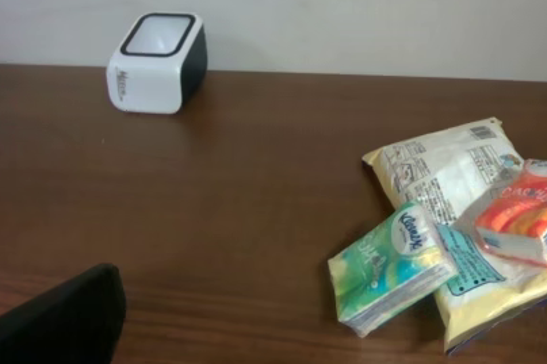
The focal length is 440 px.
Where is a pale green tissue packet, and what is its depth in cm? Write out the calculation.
Location: (391, 268)
Endpoints: (336, 301), (439, 235)
Size in pixels = √((439 - 336)² + (301 - 235)²) = 122 px
True size ≈ 7.2 cm
Depth = focal length × true size / size in pixels = 440 × 7.2 / 122 = 26.0 cm
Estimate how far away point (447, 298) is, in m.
0.250
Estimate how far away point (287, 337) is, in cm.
27.1
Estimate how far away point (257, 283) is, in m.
0.307
